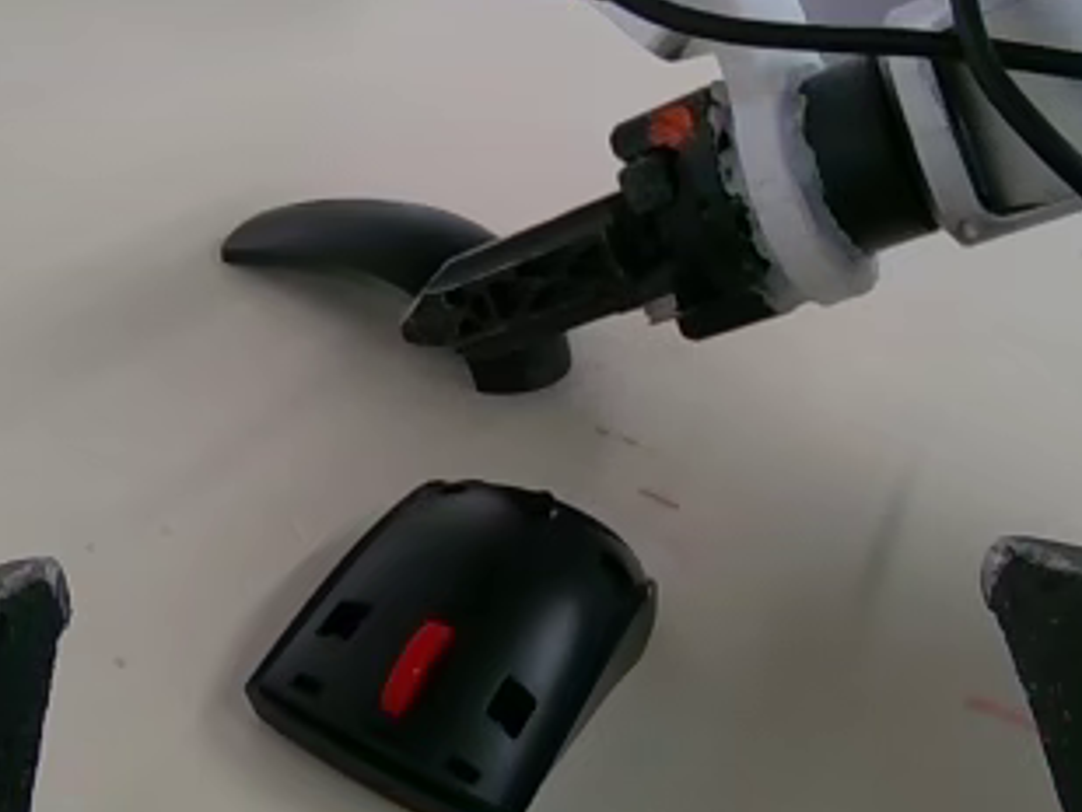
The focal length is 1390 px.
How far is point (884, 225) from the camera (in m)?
0.32
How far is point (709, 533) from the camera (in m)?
0.35
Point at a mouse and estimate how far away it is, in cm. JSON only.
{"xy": [442, 670], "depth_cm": 25.2}
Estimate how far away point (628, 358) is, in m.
0.42
